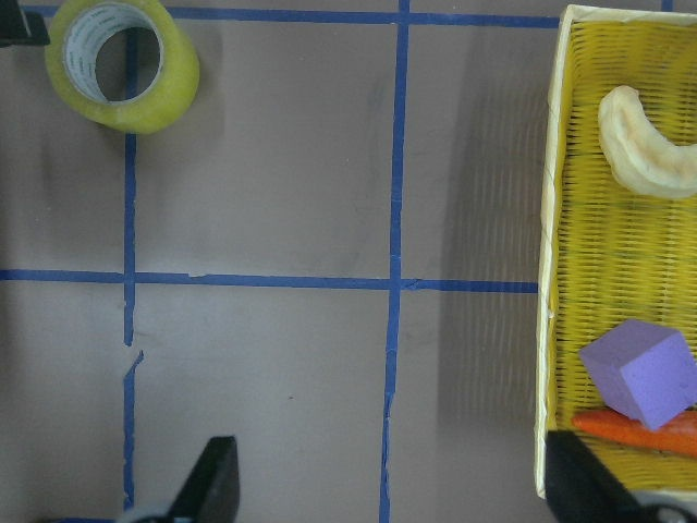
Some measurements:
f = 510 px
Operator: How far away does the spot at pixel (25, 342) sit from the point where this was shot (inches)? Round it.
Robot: 18 in.
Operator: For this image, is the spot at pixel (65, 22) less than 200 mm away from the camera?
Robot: No.
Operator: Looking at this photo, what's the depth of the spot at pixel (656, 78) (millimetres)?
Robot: 444 mm.
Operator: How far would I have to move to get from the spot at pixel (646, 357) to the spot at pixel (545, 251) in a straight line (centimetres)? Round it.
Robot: 11 cm.
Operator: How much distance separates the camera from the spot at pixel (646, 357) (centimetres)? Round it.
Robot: 39 cm.
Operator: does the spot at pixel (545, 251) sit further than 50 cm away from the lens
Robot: No.
